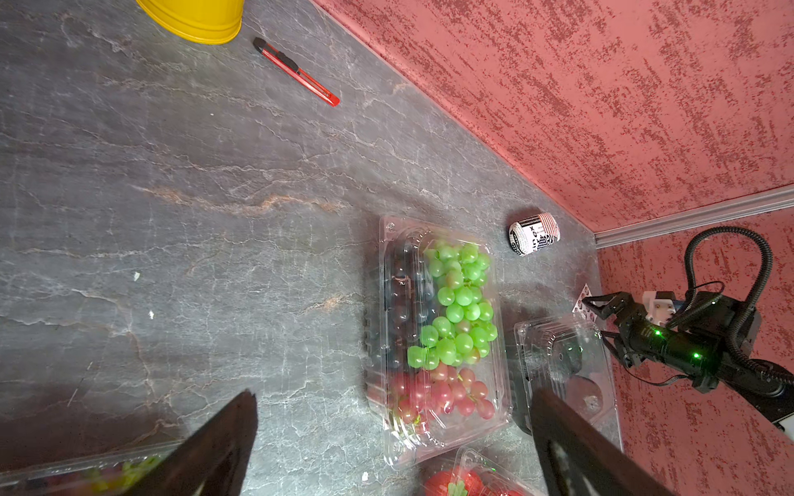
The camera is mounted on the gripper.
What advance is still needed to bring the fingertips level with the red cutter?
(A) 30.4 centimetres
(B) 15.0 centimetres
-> A
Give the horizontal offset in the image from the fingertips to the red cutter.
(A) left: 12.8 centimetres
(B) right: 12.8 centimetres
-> A
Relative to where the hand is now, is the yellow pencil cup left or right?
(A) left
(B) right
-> A
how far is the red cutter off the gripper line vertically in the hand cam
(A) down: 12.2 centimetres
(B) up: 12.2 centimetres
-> B
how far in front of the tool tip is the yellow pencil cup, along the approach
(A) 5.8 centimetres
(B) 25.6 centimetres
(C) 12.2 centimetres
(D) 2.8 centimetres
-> B
